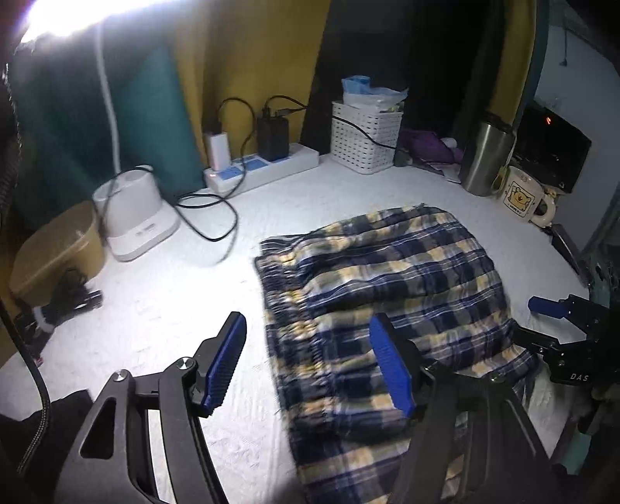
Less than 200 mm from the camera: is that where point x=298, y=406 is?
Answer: Yep
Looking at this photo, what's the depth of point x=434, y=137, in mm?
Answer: 389
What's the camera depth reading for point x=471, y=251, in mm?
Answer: 214
